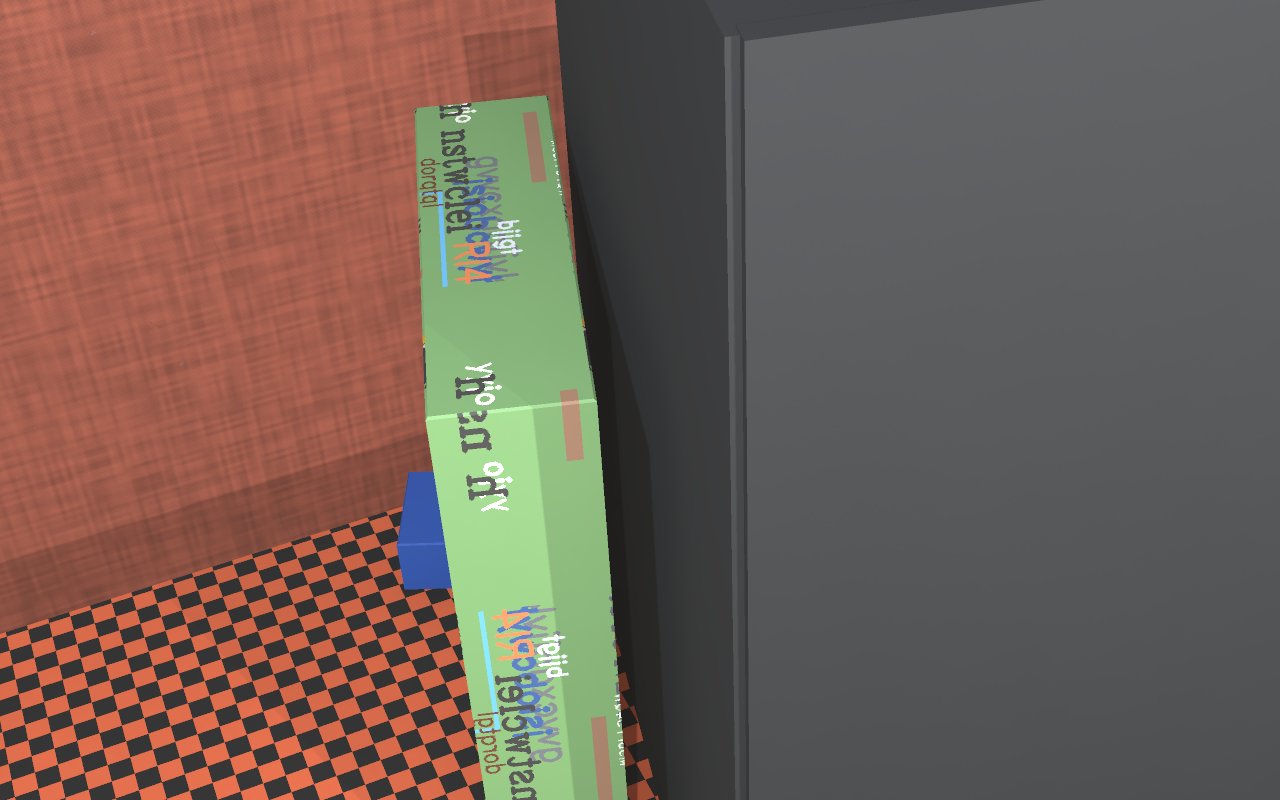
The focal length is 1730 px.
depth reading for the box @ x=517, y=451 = 21.4 inches
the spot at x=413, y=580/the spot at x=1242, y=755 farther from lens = The spot at x=413, y=580
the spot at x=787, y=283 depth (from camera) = 16.4 inches
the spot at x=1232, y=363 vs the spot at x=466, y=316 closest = The spot at x=1232, y=363
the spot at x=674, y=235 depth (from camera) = 19.0 inches
